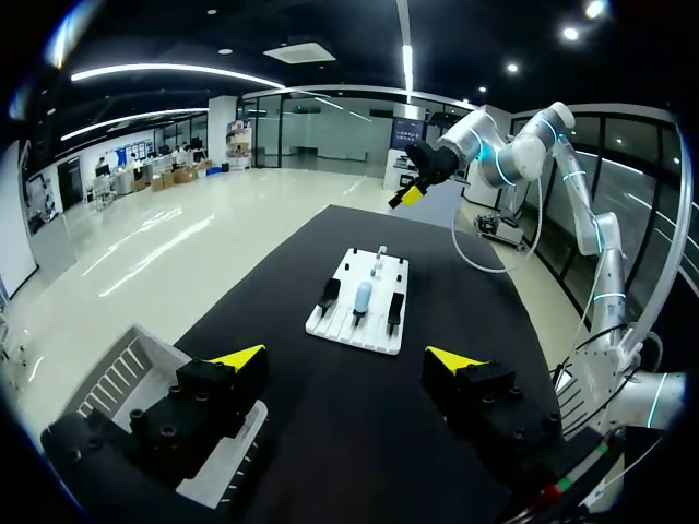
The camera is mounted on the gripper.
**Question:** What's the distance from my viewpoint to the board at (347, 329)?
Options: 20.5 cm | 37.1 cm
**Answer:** 37.1 cm

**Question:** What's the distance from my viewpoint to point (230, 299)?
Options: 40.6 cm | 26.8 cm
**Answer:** 40.6 cm

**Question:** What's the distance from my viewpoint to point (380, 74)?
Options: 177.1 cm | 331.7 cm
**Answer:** 331.7 cm

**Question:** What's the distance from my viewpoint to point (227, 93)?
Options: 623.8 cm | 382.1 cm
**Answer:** 382.1 cm

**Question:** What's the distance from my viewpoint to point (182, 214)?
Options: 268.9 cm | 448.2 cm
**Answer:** 268.9 cm

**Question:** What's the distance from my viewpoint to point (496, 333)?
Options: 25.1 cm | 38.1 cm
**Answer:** 38.1 cm

